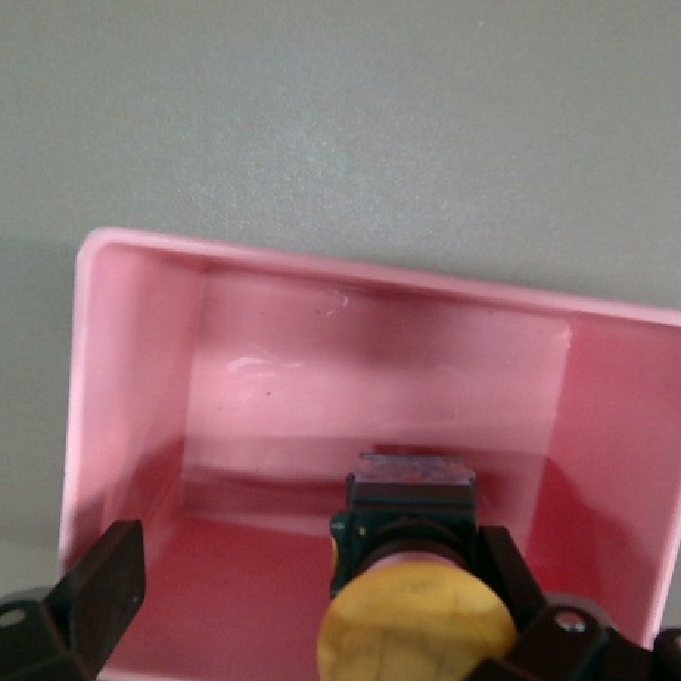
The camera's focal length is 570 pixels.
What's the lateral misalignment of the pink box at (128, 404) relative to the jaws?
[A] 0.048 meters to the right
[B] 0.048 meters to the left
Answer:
B
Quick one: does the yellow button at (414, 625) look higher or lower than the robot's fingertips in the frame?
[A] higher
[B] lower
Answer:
B
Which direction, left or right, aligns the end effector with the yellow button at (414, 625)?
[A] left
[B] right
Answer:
B
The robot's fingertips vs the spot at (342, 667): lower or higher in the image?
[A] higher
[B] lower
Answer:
A
